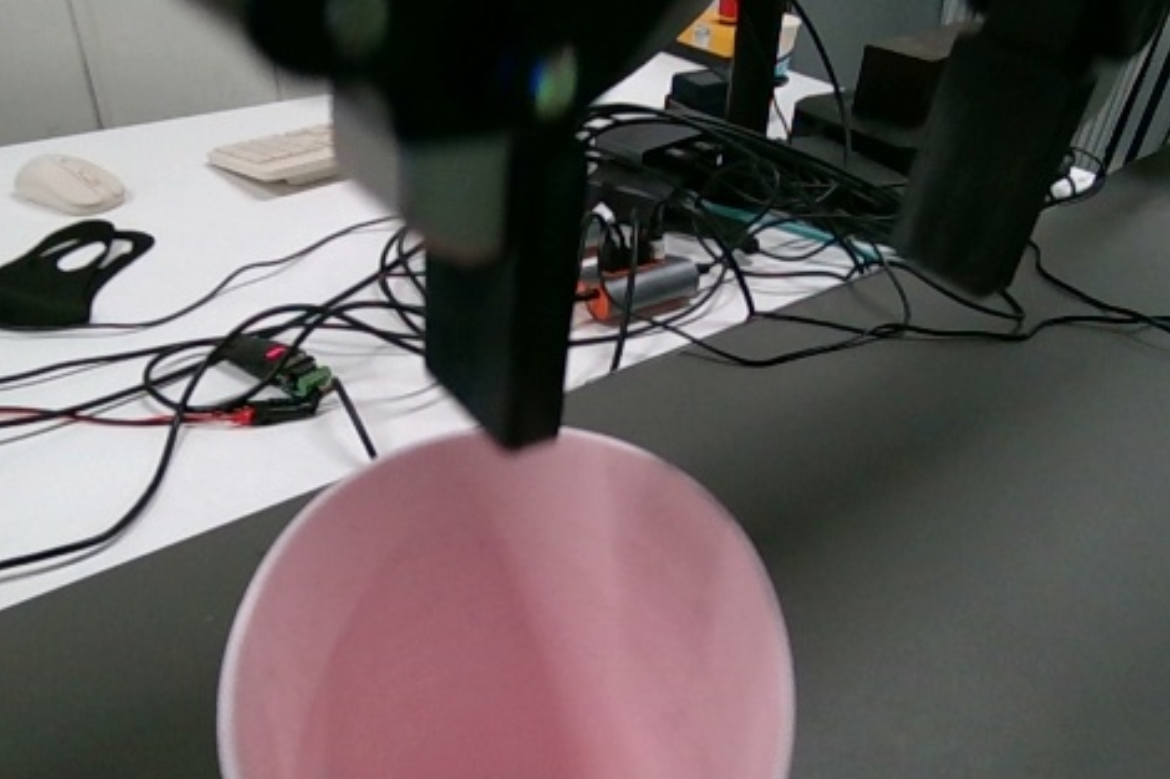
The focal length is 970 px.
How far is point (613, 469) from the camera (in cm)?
14.3
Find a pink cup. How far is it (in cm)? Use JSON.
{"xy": [511, 695], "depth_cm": 17.4}
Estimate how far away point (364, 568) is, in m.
0.142
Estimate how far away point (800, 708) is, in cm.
45.9
